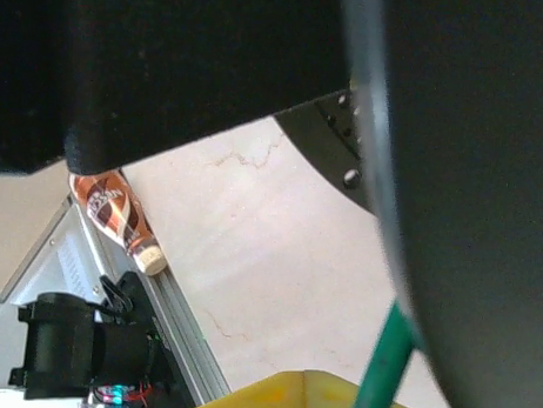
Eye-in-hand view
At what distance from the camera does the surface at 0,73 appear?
0.055 m
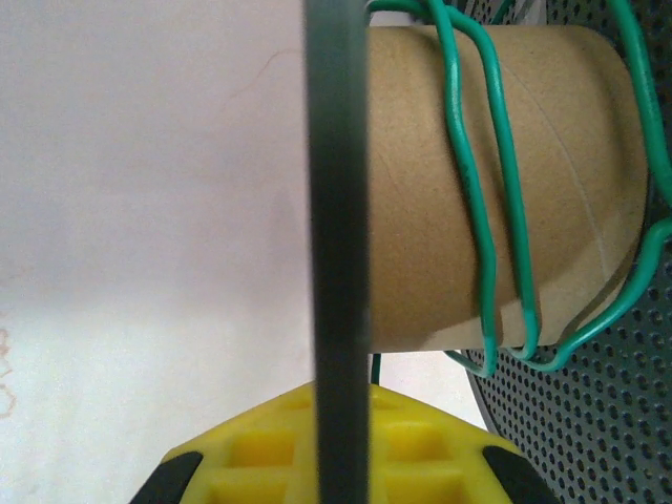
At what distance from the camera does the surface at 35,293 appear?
0.288 m
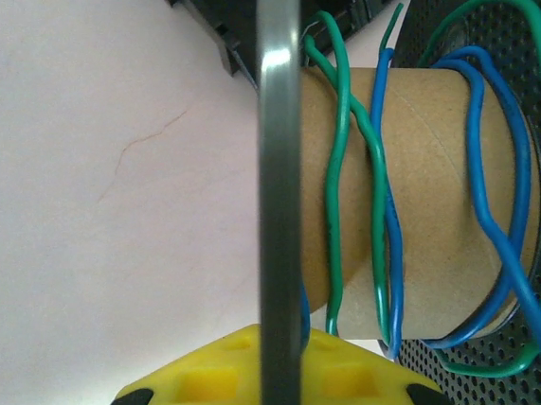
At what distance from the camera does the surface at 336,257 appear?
0.098 m
